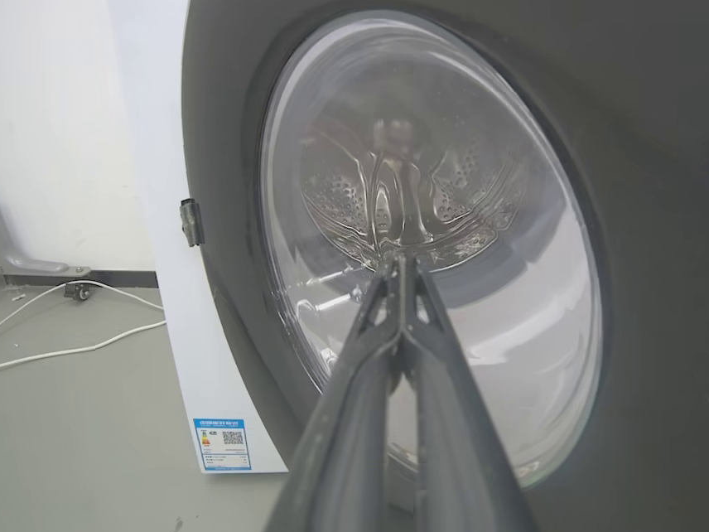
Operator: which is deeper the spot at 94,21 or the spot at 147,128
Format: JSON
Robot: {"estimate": "spot at 94,21"}
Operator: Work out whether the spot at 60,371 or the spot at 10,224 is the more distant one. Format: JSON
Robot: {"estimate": "spot at 10,224"}
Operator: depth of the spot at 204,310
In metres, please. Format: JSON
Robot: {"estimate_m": 0.51}
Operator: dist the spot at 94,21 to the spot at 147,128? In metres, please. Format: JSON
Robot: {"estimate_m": 0.68}
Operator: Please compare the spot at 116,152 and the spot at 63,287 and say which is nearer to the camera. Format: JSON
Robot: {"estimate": "spot at 116,152"}
